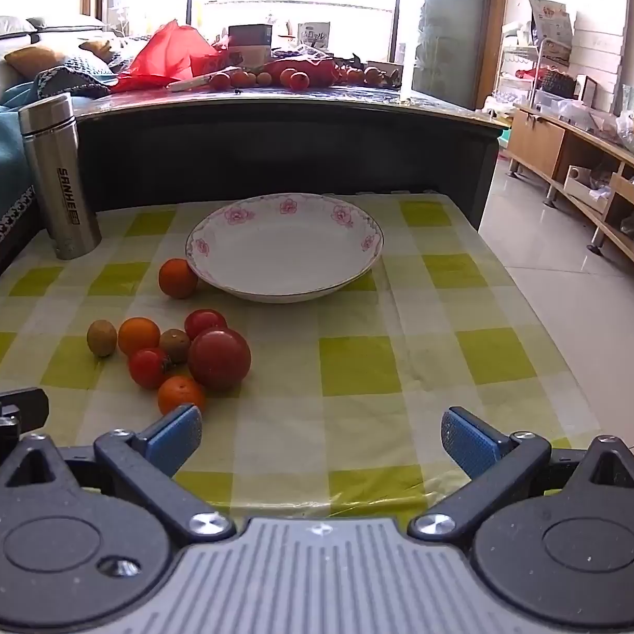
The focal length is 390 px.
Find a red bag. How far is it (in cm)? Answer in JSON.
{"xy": [177, 53], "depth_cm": 57.0}
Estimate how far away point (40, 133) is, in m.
0.281
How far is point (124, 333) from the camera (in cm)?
26.5
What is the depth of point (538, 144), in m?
1.445
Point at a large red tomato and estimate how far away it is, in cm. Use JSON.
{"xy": [220, 353], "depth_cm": 24.5}
